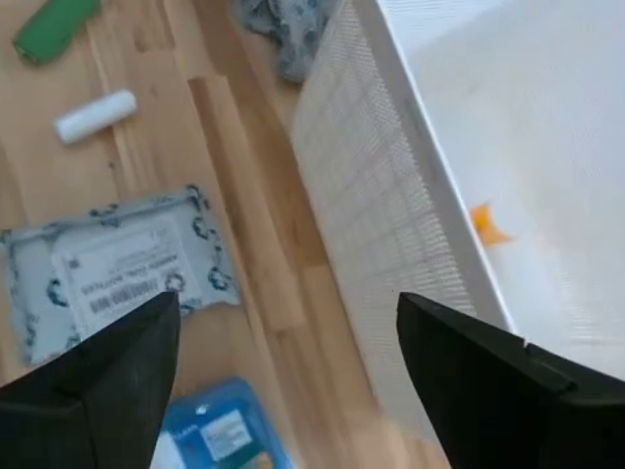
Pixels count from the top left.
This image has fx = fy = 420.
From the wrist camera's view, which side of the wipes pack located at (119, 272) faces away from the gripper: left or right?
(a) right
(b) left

b

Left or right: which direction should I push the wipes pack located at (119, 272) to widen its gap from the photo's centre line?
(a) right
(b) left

b

